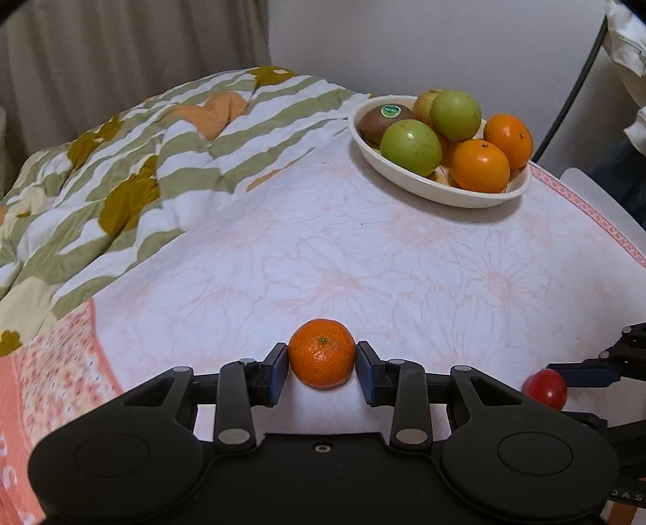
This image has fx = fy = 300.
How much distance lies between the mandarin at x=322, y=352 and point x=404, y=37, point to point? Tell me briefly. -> 97.5 cm
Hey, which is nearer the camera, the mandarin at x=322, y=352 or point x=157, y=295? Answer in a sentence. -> That's the mandarin at x=322, y=352.
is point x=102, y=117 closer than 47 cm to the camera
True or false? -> False.
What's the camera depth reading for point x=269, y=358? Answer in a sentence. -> It's about 12.7 cm away.
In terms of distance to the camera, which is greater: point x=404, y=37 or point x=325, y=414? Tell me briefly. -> Probably point x=404, y=37.
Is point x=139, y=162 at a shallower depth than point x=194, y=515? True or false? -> False.
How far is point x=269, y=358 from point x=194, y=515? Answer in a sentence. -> That's roughly 9.0 cm.
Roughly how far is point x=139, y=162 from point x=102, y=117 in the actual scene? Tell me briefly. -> Just about 63.4 cm.
